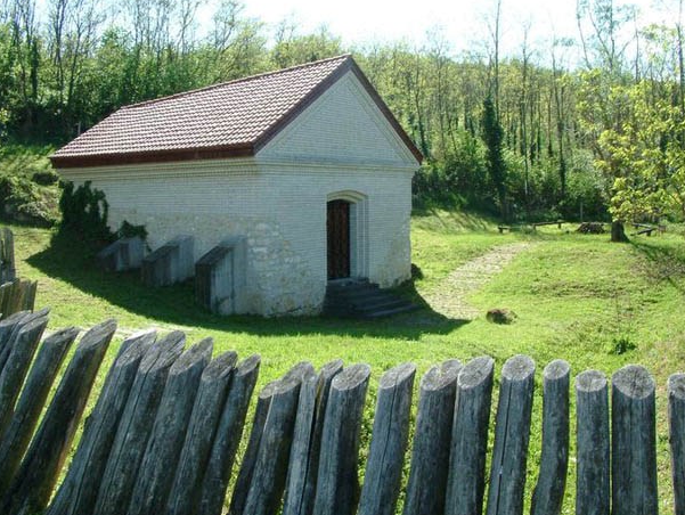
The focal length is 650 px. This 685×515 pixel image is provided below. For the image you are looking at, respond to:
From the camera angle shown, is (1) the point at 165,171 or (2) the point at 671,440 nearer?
(2) the point at 671,440

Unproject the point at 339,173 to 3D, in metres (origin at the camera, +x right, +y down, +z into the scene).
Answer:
(-0.09, -2.16, 16.86)

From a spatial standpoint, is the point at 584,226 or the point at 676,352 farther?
the point at 584,226

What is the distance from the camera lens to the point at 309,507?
10.5ft

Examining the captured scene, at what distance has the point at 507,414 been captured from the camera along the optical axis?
2.96m

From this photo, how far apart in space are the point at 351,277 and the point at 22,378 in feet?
46.8

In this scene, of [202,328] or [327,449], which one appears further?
[202,328]

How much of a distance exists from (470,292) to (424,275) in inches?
78.5

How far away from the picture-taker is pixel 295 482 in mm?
3227

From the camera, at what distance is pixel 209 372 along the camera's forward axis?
344cm

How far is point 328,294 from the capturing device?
16.6 m

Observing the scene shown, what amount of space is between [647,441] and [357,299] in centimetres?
1385

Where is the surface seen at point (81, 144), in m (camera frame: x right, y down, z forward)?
(-7.65, -3.32, 19.14)

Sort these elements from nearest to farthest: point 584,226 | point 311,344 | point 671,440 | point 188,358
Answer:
point 671,440, point 188,358, point 311,344, point 584,226

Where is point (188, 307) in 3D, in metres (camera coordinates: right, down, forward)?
(-3.33, 1.07, 14.15)

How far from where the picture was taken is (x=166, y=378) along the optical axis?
356cm

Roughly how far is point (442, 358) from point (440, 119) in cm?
4394

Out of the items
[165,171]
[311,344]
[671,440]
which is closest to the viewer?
[671,440]

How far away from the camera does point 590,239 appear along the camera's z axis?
88.9 ft

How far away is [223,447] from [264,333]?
8.98 metres

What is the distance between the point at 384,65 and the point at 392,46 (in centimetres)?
245

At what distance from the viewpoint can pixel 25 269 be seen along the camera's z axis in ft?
51.5

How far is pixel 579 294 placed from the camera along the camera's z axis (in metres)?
17.9
